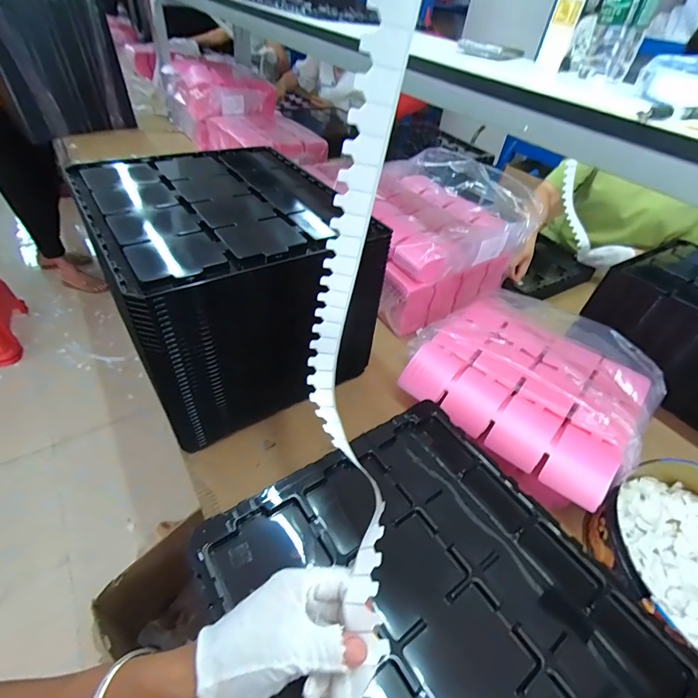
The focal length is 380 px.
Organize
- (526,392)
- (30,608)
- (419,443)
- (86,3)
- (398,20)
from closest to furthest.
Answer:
(398,20) → (419,443) → (526,392) → (30,608) → (86,3)

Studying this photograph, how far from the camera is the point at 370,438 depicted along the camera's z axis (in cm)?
47.4

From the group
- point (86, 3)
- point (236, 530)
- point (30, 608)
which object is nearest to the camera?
point (236, 530)

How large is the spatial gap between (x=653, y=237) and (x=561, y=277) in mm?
332

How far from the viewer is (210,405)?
540 millimetres

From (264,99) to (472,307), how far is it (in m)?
1.169

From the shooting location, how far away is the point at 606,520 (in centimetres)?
49.7

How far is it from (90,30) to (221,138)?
572 millimetres

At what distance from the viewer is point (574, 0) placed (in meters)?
0.549

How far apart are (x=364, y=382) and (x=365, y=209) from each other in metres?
0.447

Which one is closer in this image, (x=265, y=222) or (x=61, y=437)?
(x=265, y=222)

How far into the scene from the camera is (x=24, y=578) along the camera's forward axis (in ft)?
3.409

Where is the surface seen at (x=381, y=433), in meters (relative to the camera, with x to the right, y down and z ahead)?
(0.041, 0.107, 0.481)

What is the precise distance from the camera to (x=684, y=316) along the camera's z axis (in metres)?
0.665

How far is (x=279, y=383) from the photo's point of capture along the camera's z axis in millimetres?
604

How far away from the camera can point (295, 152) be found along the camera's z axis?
131.5cm

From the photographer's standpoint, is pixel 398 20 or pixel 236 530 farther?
pixel 236 530

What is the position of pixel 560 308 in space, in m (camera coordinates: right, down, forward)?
(0.516, -0.099, 0.937)

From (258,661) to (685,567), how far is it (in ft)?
1.827

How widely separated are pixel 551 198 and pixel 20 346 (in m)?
1.951

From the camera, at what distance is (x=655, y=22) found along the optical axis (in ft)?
5.217

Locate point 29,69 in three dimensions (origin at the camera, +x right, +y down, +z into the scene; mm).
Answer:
(-1014, -889, 1218)
